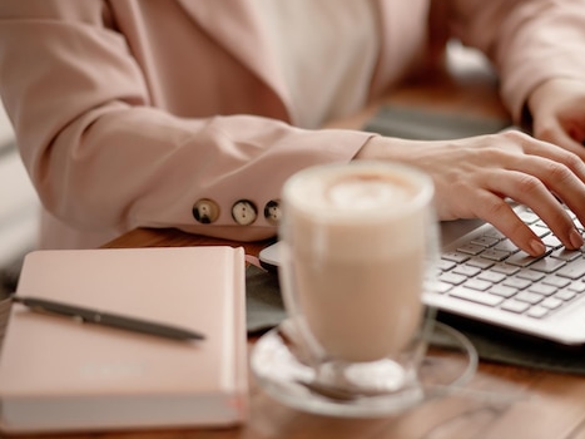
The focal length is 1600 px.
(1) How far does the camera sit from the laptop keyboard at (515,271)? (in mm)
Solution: Close to 1118 mm.
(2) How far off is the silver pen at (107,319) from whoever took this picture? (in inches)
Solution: Somewhere near 39.6 in.
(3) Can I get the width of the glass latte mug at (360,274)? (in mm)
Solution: Something like 91 mm.
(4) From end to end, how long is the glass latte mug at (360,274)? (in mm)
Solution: 141 mm.
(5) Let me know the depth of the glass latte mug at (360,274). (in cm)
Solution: Maybe 94.6 cm.
